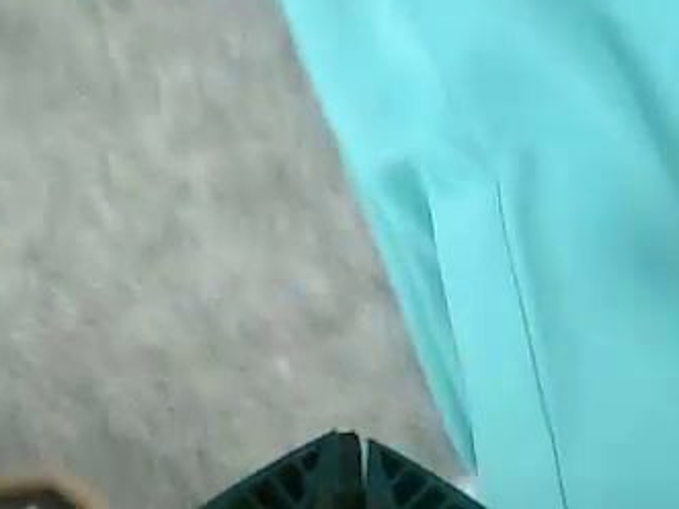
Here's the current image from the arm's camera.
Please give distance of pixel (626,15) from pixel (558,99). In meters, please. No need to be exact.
About 0.02 m.
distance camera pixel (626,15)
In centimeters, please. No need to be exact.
About 17 cm.
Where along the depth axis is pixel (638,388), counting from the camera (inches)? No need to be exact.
About 8 in.
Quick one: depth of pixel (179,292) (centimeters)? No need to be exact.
About 21 cm.
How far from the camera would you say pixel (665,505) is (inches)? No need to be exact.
About 8 in.
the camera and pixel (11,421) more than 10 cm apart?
Yes.
